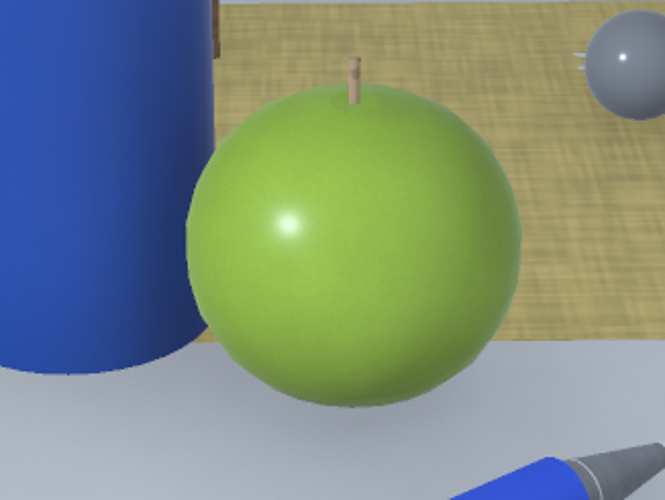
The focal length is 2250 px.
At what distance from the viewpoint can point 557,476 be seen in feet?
1.473

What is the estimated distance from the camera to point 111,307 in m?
0.511

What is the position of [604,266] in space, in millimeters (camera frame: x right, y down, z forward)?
(68, 4, 564)

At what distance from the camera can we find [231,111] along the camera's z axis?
2.128 feet

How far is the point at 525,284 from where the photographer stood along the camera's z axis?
55.6cm

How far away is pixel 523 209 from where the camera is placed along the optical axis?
59.3 cm

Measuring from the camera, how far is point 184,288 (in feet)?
1.712

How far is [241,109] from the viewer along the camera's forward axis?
65.0 centimetres

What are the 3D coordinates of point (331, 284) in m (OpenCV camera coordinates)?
(0.000, 0.007, 0.465)

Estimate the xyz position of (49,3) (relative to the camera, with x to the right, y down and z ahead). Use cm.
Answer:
(-6.0, -5.2, 47.5)

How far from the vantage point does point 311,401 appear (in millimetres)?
492

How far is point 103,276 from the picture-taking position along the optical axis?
0.507 m
